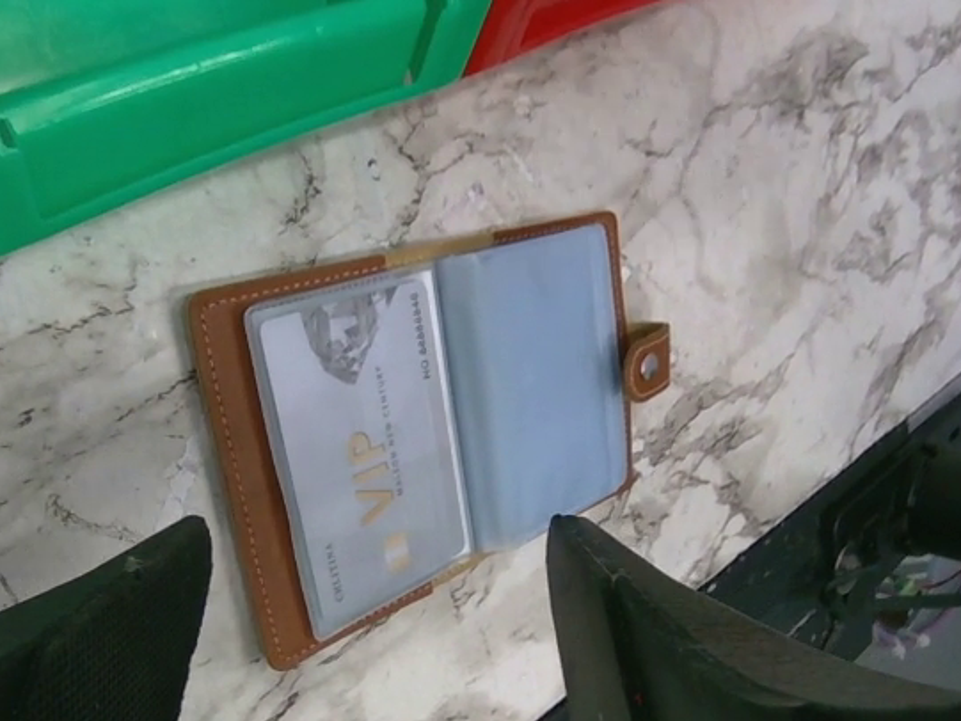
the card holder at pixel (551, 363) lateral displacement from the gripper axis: right: 5.1 cm
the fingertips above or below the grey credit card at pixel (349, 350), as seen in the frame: below
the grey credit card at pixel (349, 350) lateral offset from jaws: left: 1.0 cm
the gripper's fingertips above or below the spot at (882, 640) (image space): above
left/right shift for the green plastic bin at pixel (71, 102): left: 4.7 cm
